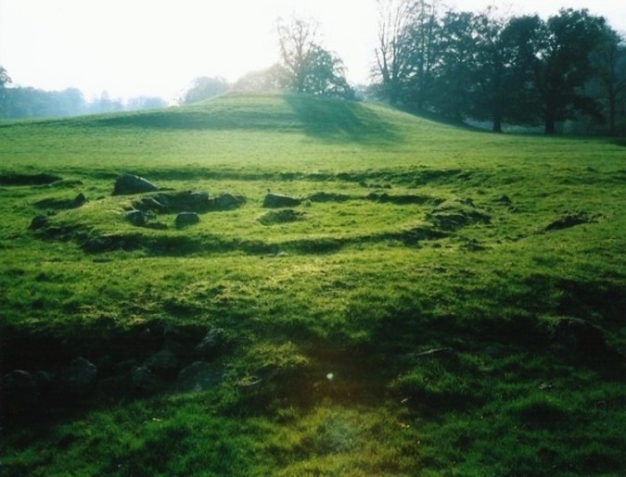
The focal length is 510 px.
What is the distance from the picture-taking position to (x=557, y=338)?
45.2 ft

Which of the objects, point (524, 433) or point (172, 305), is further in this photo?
point (172, 305)

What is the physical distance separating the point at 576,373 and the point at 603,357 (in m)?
1.25

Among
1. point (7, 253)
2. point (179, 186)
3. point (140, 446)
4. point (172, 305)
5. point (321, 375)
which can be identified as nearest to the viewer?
point (140, 446)

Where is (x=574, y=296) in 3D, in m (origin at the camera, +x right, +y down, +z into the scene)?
(8.17, 1.83, 15.82)

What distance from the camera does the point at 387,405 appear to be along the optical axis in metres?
11.5

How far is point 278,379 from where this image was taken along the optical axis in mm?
12273

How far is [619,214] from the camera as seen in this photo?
81.4ft

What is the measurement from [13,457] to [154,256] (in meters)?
10.7

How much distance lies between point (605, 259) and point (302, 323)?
38.6 feet

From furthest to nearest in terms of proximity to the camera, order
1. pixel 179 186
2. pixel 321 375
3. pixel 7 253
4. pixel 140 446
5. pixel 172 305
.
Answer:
pixel 179 186
pixel 7 253
pixel 172 305
pixel 321 375
pixel 140 446

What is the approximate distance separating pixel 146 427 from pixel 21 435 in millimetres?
2779

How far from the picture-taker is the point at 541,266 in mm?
17703

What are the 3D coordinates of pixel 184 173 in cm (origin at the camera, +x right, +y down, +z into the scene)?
(-980, -494, 3850)

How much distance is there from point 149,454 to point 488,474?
6598 millimetres

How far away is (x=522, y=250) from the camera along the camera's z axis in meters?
19.8

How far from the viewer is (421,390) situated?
11.9 metres

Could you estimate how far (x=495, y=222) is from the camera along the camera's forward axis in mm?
25344

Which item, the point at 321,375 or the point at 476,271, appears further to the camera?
the point at 476,271

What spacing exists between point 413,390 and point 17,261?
15.6 metres

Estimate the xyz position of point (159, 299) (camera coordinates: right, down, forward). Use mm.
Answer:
(-4681, 1872, 15484)

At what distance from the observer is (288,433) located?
420 inches

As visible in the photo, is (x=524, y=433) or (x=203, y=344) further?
(x=203, y=344)
